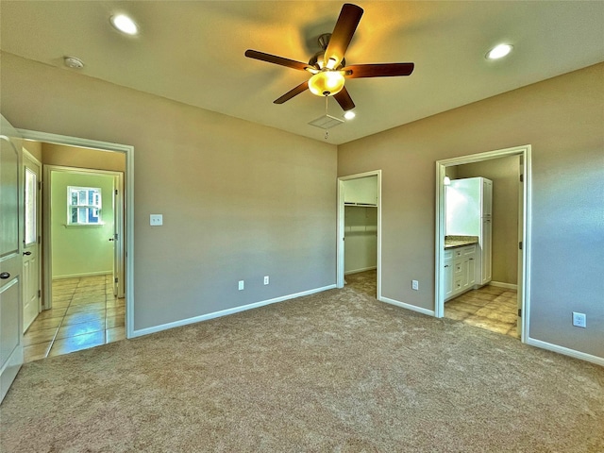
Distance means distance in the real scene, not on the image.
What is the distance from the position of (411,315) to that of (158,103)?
4094 millimetres

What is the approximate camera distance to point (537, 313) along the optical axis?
256cm

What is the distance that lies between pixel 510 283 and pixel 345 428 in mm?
4897

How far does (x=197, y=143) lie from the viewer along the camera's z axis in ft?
10.3

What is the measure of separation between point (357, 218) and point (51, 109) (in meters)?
5.37

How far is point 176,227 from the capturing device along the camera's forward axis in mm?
3014

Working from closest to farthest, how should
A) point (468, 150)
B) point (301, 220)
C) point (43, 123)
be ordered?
point (43, 123), point (468, 150), point (301, 220)

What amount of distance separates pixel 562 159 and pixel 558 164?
51mm

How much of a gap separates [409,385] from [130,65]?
3.63 meters

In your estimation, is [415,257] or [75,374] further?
[415,257]

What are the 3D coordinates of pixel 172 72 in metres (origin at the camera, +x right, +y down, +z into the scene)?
(-1.23, -1.47, 2.38)

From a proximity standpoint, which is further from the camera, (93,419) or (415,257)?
(415,257)

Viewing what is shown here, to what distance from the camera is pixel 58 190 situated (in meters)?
5.45

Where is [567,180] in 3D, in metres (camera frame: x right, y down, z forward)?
(2.54, -0.44, 2.39)

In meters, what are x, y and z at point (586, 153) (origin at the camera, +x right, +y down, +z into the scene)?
(2.62, -0.67, 2.30)

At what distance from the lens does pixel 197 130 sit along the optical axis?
3.14m

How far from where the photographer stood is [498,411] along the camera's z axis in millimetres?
1687

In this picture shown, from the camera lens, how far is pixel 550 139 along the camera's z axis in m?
2.48

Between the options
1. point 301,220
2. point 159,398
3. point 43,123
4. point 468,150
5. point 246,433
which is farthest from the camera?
point 301,220

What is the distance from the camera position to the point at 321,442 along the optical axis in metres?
1.45

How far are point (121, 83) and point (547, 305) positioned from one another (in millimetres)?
4896

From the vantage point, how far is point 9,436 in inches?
57.9

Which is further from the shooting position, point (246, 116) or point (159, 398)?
point (246, 116)
